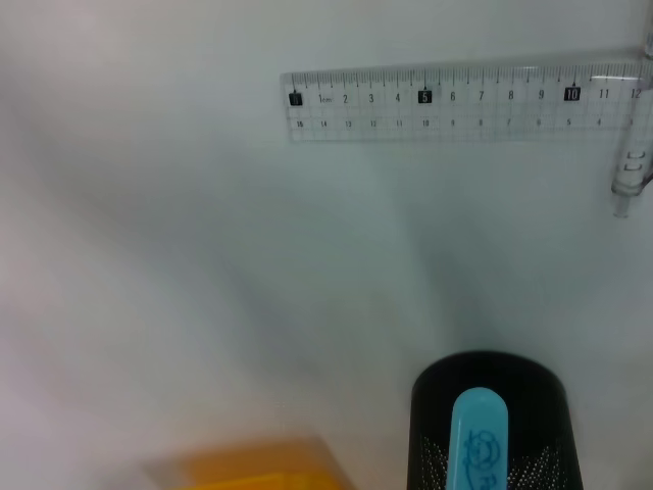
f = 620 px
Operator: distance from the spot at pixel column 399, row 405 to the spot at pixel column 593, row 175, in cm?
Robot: 16.6 centimeters.
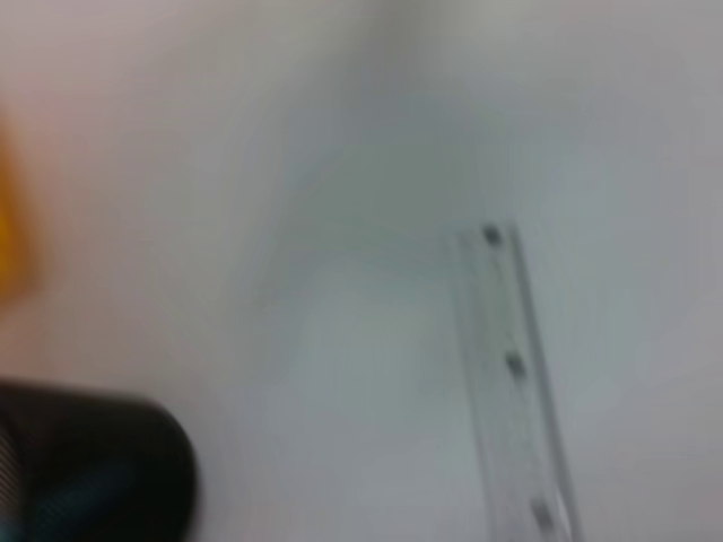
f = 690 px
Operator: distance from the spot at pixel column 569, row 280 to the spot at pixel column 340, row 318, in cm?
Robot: 8.8 centimeters.
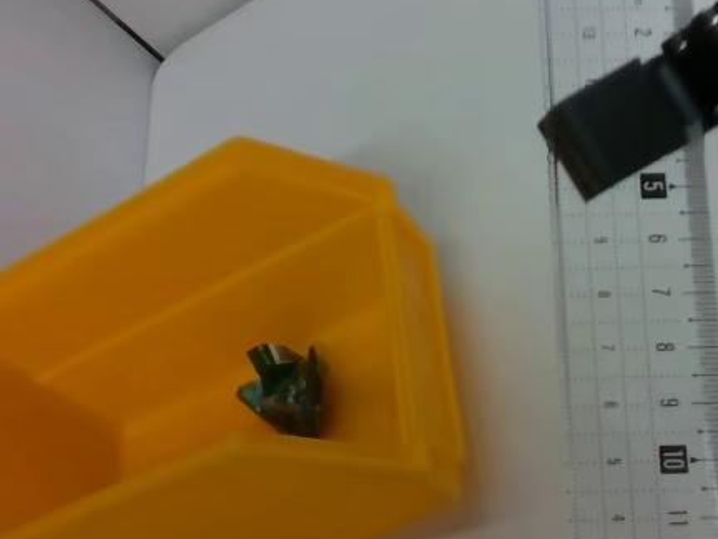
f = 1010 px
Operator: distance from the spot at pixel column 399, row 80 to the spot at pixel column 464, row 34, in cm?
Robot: 4.4 centimeters.
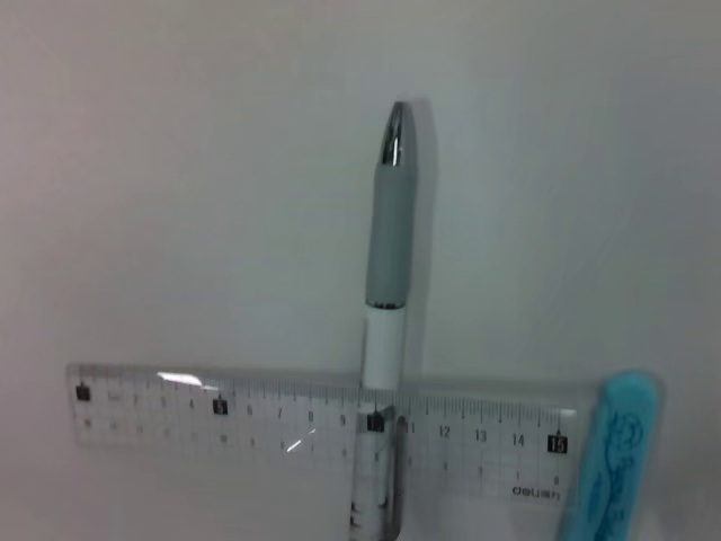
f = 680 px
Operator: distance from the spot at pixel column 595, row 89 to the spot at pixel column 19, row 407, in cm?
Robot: 20.1 centimeters.
